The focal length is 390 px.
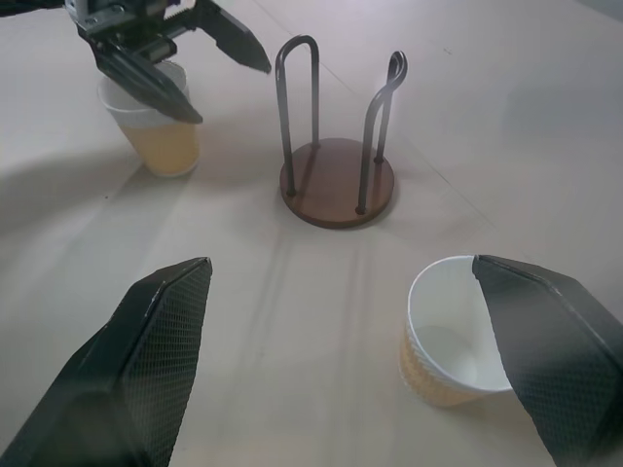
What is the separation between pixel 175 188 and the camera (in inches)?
14.04

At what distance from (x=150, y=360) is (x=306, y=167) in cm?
30.7

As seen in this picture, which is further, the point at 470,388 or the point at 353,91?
the point at 353,91

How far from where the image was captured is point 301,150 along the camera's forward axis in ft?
1.228

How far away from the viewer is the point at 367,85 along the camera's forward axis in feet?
1.443

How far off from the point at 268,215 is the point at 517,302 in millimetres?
268

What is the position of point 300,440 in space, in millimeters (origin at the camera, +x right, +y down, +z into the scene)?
(-4, 129, 239)

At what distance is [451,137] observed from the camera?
1.281ft

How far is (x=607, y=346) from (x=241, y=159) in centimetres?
34.5

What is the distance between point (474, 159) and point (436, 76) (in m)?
0.138

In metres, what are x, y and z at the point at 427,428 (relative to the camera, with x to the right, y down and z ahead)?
(0.077, 0.123, 0.241)

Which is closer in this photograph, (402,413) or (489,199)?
(402,413)

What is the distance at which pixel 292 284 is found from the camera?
0.299 m

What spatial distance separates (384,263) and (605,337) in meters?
0.248

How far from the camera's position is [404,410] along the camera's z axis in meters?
0.248

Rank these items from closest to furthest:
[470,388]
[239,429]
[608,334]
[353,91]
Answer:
[608,334] → [470,388] → [239,429] → [353,91]

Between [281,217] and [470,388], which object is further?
[281,217]

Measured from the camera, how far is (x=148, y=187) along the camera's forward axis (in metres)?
0.358

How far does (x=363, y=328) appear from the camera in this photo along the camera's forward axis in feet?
0.914

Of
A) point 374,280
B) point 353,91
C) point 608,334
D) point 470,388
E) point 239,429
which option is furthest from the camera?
point 353,91

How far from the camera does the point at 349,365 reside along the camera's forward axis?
26.4cm

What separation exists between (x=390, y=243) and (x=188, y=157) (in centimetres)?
19.9

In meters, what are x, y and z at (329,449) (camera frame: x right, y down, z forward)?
(0.014, 0.133, 0.236)
